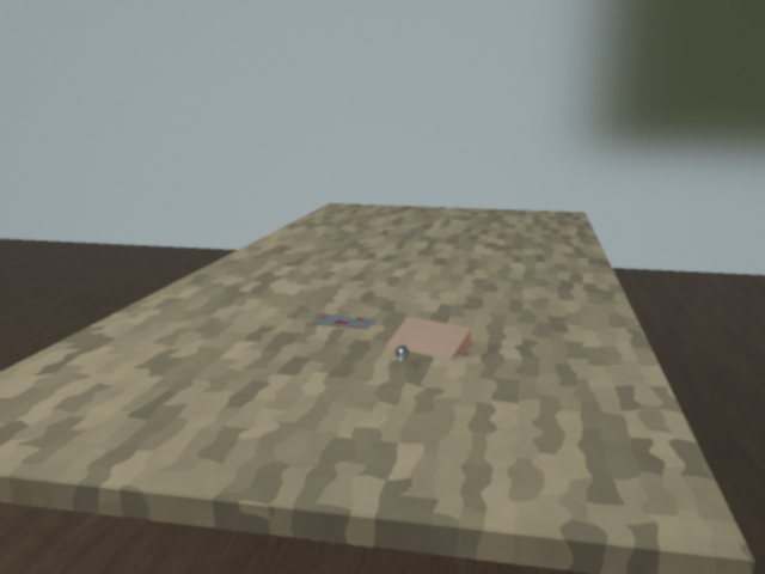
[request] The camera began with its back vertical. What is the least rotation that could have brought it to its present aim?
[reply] 14 deg
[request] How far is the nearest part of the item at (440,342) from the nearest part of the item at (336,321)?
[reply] 6.3 cm
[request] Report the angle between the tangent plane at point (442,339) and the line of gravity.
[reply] 64 deg
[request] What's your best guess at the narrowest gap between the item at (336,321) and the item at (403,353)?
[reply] 12.9 cm
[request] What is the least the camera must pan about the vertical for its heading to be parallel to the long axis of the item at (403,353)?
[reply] 11 deg
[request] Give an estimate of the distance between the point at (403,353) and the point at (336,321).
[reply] 20.2 cm
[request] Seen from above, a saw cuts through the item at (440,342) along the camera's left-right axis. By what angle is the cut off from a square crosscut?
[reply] 57 deg
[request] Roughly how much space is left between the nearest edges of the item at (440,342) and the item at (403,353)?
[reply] 2.6 cm
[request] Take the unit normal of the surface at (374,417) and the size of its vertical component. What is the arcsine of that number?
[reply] 90 deg
